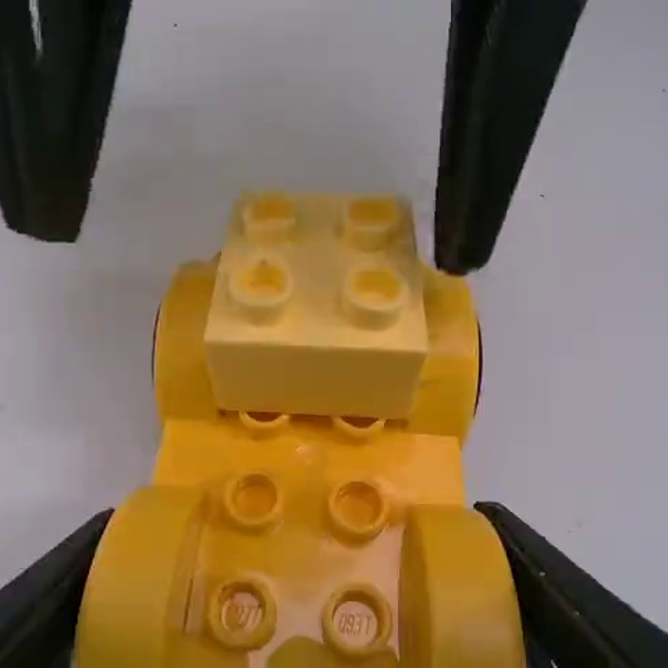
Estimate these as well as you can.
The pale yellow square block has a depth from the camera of 8.2 cm.
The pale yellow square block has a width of 3.2 cm.
